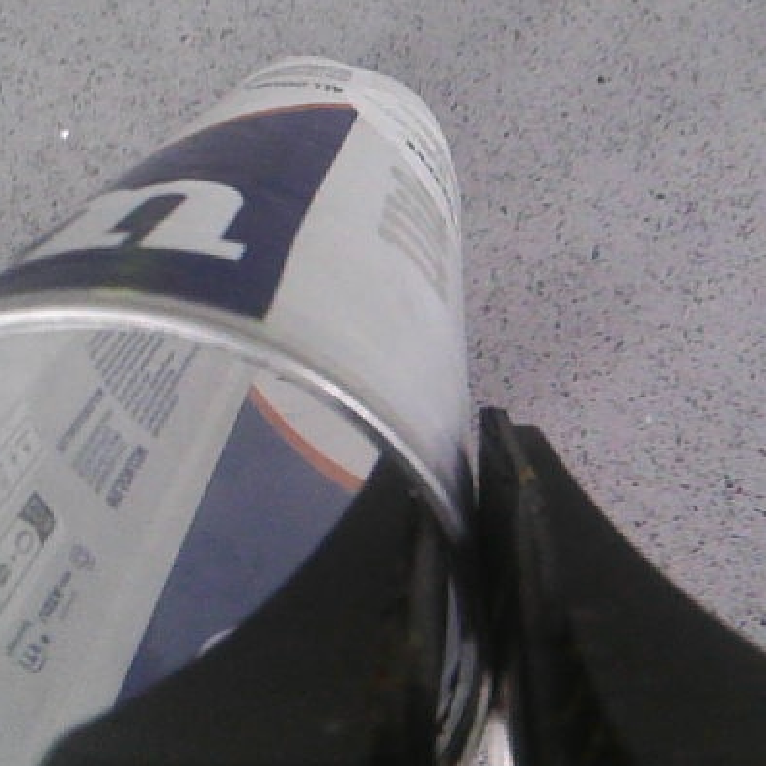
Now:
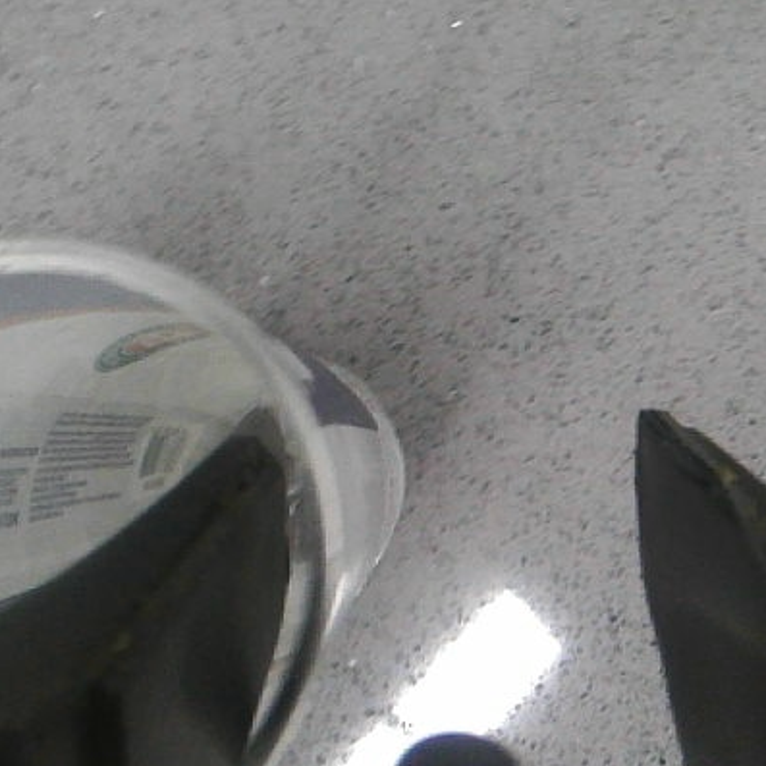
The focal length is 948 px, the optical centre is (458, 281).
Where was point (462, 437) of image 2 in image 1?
[597, 299]
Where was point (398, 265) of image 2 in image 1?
[552, 129]
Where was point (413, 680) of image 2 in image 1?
hidden
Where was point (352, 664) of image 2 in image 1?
hidden
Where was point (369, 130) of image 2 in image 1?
out of view
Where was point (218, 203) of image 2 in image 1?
[389, 46]
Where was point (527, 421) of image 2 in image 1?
[661, 294]
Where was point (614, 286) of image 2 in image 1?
[757, 179]
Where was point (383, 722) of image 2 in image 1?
hidden
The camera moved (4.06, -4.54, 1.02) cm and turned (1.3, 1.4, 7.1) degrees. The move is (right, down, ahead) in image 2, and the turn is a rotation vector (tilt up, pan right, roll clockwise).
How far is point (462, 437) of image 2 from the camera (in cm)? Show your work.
In image 1: (597, 299)
Lens distortion: small
Corrected for the turn = (597, 299) rotated by (-1.3, -1.4, -7.1) degrees = (576, 305)
Parallax in y = 305 - 437 = -132 px
Pixels from centre = 305 - 281 = 24 px
Depth = (focal length · move down - pixels from centre · move ahead) / parallax = (948 · (-4.54) - 24 · 1.02) / (-132) = (-4303.92 - 24.48) / (-132) = -4328.4 / (-132) = 32.8 cm
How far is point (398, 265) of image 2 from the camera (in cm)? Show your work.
In image 1: (552, 129)
Lens distortion: small
Corrected for the turn = (552, 129) rotated by (-1.3, -1.4, -7.1) degrees = (510, 142)
Parallax in y = 142 - 265 = -123 px
Pixels from centre = 142 - 281 = -139 px
Depth = (focal length · move down - pixels from centre · move ahead) / parallax = (948 · (-4.54) - (-139) · 1.02) / (-123) = (-4303.92 - (-141.78)) / (-123) = -4162.14 / (-123) = 33.8 cm
